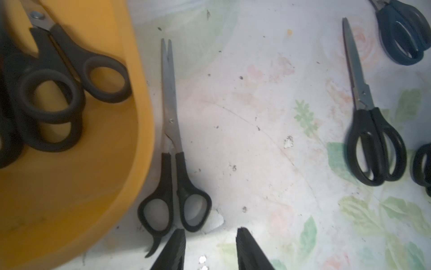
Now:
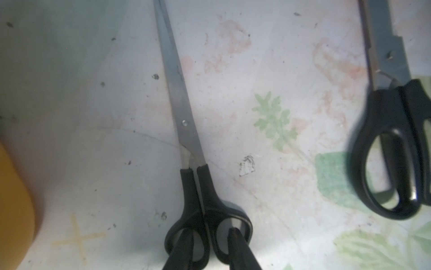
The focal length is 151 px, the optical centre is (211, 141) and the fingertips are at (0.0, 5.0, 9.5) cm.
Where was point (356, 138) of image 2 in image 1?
[348, 136]
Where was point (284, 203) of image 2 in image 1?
[309, 170]
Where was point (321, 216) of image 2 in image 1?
[330, 183]
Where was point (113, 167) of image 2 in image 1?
[206, 128]
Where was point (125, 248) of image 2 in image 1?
[204, 188]
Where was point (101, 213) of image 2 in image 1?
[192, 159]
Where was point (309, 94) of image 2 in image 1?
[324, 106]
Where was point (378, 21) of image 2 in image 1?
[357, 75]
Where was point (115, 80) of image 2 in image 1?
[217, 74]
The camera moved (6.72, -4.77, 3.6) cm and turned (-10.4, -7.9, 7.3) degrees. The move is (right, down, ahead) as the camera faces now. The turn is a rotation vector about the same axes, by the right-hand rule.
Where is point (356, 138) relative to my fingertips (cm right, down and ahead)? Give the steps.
In image 1: (348, 136)
Lens distortion: small
Corrected for the turn = (348, 136) rotated by (10.4, 7.9, -7.3) degrees = (394, 82)
Disparity in y = 82 − 138 = -56 px
Pixels from centre = 82 − 141 = -59 px
Depth = (focal length × move down − pixels from centre × move ahead) ÷ disparity = (151 × (-4.77) − (-59) × 3.6) ÷ (-56) = (-720.27 − (-212.4)) ÷ (-56) = -507.87 ÷ (-56) = 9.1 cm
Right of the camera = (x − centre x) × depth ÷ focal length = (356 − 211) × 9.1 ÷ 151 = 8.7 cm
Down from the camera = (y − centre y) × depth ÷ focal length = (138 − 141) × 9.1 ÷ 151 = -0.2 cm
From the fingertips = (right, down, depth) − fingertips = (8.7, -0.2, 9.1) − (0.0, 5.0, 9.5) = (8.7, -5.2, -0.4) cm
Between the fingers? no
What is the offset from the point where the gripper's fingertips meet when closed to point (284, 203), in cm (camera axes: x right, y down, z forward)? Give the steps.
In image 1: (309, 170)
Lens distortion: small
Corrected for the turn = (309, 170) rotated by (10.4, 7.9, -7.3) degrees = (342, 129)
Disparity in y = 129 − 203 = -74 px
Pixels from centre = 129 − 141 = -12 px
Depth = (focal length × move down − pixels from centre × move ahead) ÷ disparity = (151 × (-4.77) − (-12) × 3.6) ÷ (-74) = (-720.27 − (-43.2)) ÷ (-74) = -677.07 ÷ (-74) = 9.1 cm
Right of the camera ≈ 4.4 cm
Down from the camera ≈ 3.5 cm
From the fingertips = (right, down, depth) − fingertips = (4.4, 3.5, 9.1) − (0.0, 5.0, 9.5) = (4.4, -1.5, -0.4) cm
Between the fingers? maybe
